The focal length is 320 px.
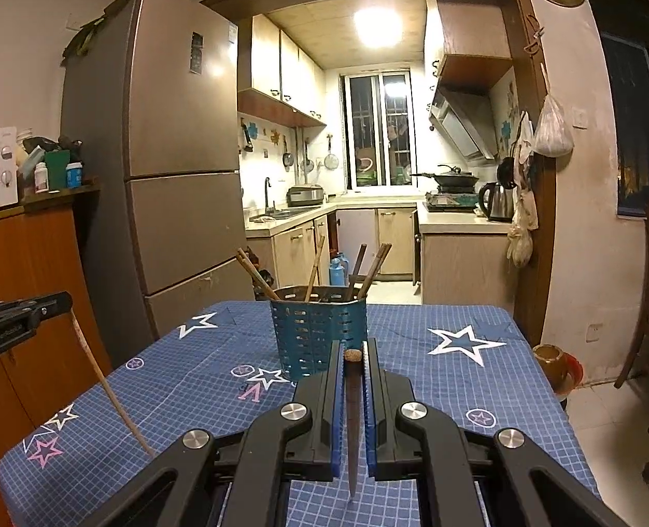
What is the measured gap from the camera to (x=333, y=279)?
2.834 metres

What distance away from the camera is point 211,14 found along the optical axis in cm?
93.1

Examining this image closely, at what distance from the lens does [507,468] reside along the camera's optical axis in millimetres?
45

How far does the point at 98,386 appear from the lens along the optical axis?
0.463 metres

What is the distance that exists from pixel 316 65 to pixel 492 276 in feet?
8.969

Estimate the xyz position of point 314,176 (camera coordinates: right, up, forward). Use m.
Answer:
(-0.115, 0.965, 3.486)

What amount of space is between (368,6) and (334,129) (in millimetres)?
1645

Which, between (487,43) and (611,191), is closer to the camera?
(611,191)

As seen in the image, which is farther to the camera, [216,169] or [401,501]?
[216,169]

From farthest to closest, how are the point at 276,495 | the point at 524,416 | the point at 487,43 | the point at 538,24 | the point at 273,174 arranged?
the point at 273,174
the point at 487,43
the point at 538,24
the point at 524,416
the point at 276,495

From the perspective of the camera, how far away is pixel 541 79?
92.8 centimetres

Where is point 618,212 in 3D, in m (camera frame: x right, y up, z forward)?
(1.309, 0.237, 0.965)

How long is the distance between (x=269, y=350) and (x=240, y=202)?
0.861m

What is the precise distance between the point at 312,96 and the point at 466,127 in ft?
5.258

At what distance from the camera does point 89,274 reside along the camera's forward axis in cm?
98.9

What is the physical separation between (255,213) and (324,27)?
1.695m

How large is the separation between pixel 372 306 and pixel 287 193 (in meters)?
2.648

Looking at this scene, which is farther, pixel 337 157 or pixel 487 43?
pixel 337 157

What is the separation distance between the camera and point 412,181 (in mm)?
3370

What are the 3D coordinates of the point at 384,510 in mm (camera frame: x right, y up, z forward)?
(54, -245, 243)

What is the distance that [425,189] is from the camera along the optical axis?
3.231 metres

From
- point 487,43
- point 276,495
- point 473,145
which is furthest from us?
point 473,145

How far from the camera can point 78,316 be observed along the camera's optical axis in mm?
818
